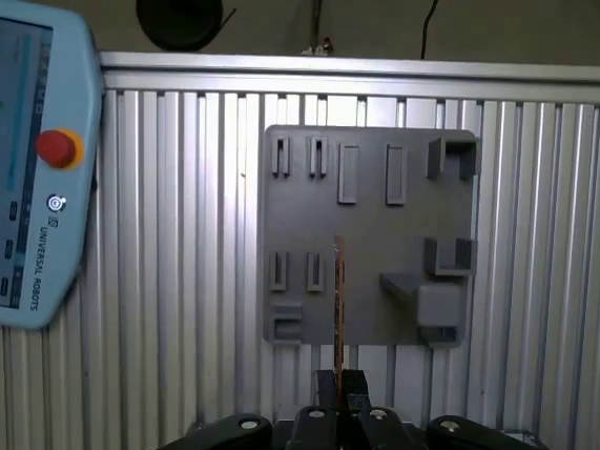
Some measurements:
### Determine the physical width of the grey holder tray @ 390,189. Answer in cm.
About 21.0cm

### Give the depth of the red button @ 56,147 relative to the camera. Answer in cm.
About 35.5cm

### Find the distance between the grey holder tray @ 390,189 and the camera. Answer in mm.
About 401mm

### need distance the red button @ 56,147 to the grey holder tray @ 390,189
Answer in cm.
About 30.3cm

